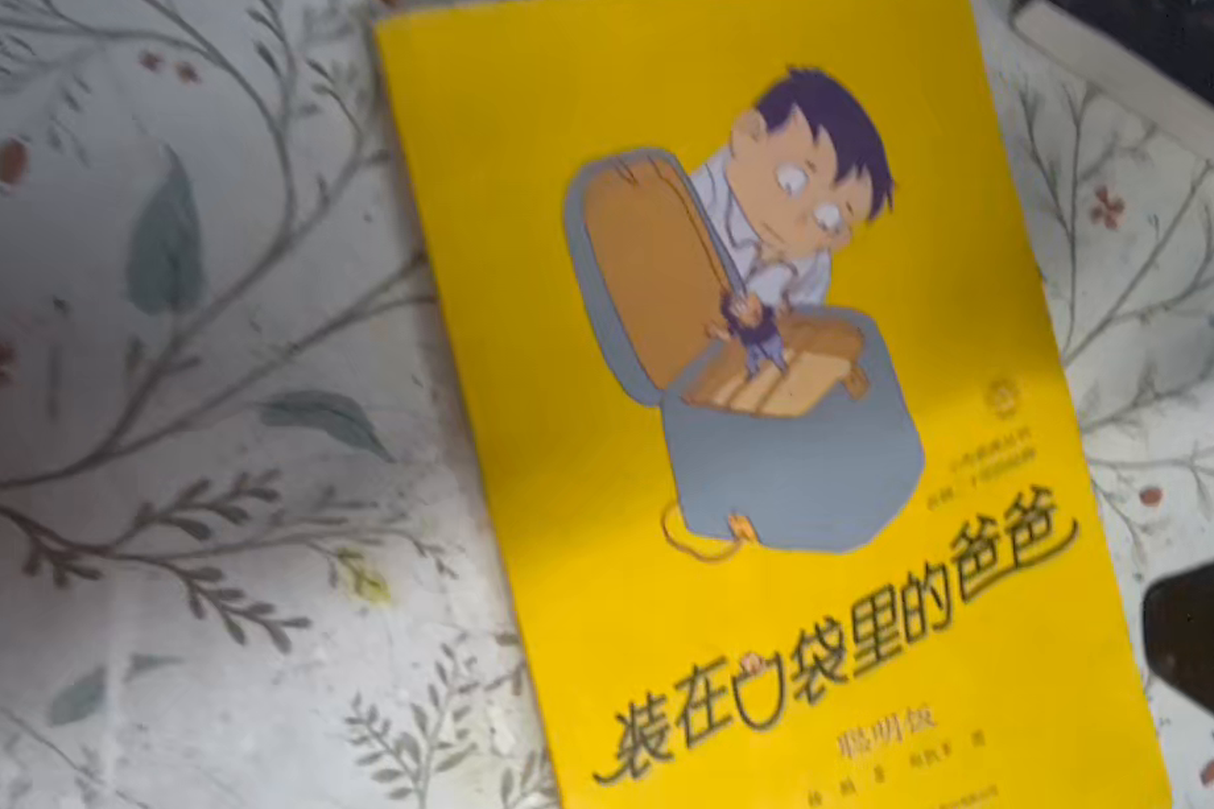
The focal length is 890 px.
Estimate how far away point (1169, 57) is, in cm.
25.1
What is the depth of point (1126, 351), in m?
0.26
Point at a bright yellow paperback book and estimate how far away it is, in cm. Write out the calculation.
Pixel: (772, 416)
Edge pixels: (495, 528), (1066, 386)
Apparent size = √((1066 − 495)² + (528 − 386)²) = 588 px
True size ≈ 14.6 cm
Depth = focal length × true size ÷ apparent size = 890 × 14.6 ÷ 588 = 22.1 cm
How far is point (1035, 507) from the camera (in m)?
0.23
